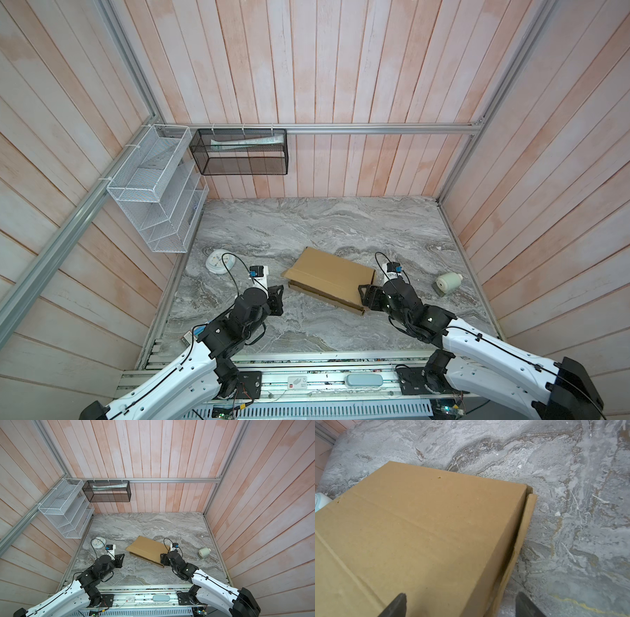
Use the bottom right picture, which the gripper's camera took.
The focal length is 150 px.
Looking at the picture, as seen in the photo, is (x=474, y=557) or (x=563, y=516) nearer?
(x=474, y=557)

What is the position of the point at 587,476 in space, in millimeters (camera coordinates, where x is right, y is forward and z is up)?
(141, 193, 49)

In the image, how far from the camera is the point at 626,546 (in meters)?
0.16

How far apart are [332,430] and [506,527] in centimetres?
87.5

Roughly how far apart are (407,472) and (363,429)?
46.9 centimetres

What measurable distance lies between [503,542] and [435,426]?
32.7cm

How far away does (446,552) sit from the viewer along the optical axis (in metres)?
0.13

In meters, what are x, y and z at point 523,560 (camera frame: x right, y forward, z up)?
(0.062, 0.188, -0.050)

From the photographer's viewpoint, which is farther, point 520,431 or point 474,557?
point 520,431

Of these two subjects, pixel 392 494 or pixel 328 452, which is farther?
pixel 328 452

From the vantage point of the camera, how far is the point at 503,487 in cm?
16.6

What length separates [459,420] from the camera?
0.31m

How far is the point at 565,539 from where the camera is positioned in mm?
180

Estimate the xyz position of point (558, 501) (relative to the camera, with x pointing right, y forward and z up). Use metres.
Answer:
(0.108, 0.196, 0.020)

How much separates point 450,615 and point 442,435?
0.33 metres

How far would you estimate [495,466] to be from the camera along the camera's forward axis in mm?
246

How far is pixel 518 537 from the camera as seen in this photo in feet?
0.50

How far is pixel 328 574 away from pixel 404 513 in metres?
0.09

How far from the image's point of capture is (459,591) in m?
0.11

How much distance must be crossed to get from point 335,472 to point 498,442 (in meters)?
0.59

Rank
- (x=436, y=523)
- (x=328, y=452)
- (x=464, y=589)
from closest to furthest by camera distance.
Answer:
(x=464, y=589) < (x=436, y=523) < (x=328, y=452)

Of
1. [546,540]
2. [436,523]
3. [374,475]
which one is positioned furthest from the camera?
[374,475]

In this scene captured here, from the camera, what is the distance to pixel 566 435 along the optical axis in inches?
8.61
